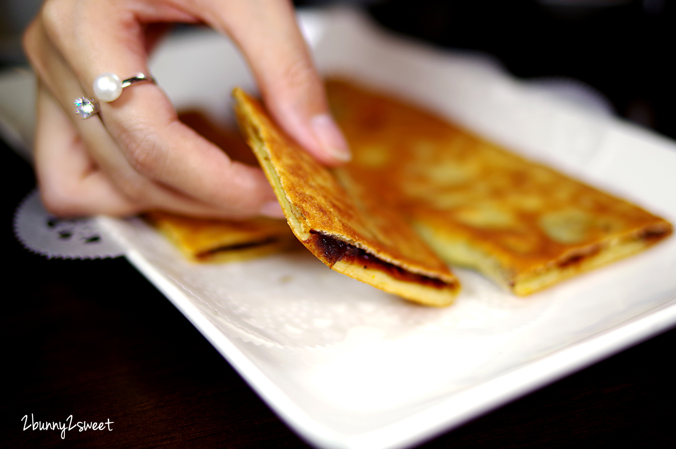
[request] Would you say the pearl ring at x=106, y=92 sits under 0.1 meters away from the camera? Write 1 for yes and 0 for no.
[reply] 0
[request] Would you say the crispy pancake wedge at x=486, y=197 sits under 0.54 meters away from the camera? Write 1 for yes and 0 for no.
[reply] 1
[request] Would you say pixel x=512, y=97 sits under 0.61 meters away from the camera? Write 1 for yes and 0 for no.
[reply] 1
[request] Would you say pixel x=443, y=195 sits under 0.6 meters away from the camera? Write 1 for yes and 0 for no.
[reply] 1
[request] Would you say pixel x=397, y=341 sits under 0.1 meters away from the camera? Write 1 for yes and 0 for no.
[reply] 0
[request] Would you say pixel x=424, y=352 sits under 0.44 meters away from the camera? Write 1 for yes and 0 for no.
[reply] 1
